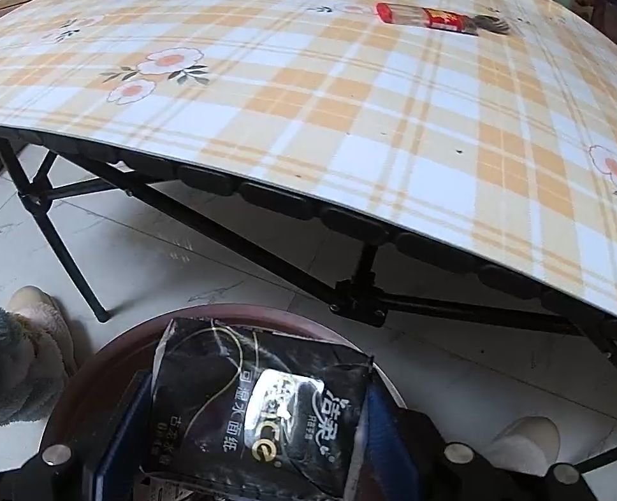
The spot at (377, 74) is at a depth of 0.20 m.
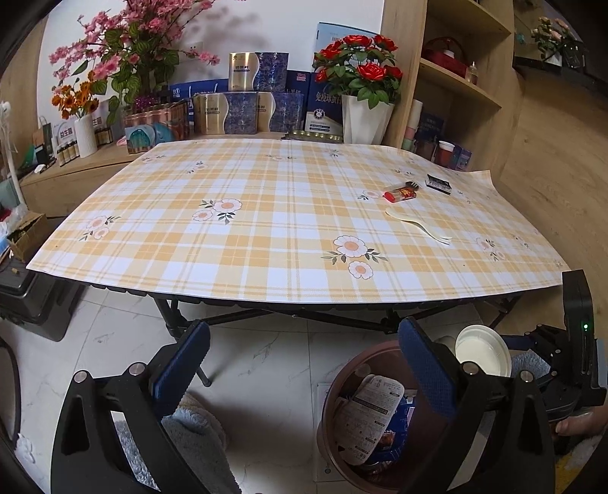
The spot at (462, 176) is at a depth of 0.67 m.
